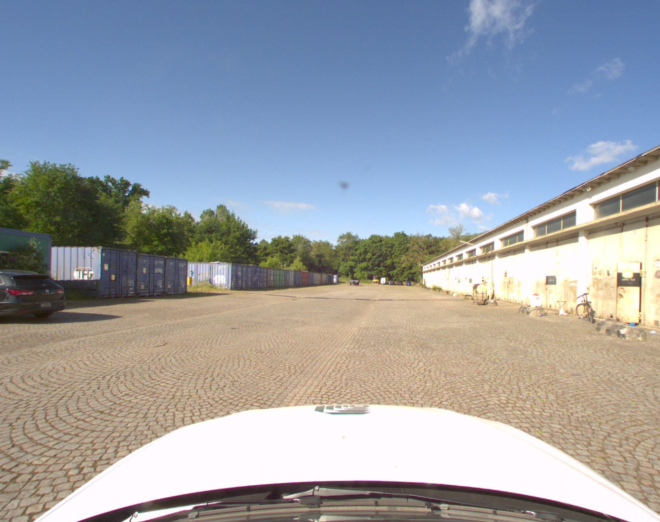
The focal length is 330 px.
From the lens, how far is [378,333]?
9380mm

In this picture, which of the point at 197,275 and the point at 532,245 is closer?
the point at 532,245

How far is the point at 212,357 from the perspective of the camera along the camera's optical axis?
600 cm

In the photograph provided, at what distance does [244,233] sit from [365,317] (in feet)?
217

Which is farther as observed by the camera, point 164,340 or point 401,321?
point 401,321

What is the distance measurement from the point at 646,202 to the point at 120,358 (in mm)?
15762

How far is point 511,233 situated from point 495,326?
49.5 feet

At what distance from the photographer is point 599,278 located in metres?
13.4

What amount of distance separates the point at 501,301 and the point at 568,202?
10310mm

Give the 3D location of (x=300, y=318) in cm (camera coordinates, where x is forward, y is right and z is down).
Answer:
(1209, -106, 210)

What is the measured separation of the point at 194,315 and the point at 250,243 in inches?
2620

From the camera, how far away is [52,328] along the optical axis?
28.3 ft

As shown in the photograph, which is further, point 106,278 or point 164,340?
point 106,278

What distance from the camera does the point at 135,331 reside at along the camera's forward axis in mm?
8505

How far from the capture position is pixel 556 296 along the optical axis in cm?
1677

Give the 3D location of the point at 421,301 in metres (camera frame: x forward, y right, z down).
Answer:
(24.21, 6.72, 2.99)

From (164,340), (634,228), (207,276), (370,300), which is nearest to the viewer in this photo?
(164,340)

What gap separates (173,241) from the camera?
5476 centimetres

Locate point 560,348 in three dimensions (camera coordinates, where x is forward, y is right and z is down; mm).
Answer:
(7165, 5126, 1919)

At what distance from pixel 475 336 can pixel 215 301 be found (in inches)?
579

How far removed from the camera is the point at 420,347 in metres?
7.22

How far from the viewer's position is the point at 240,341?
750 cm

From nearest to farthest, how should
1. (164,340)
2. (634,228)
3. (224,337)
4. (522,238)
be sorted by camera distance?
(164,340) → (224,337) → (634,228) → (522,238)
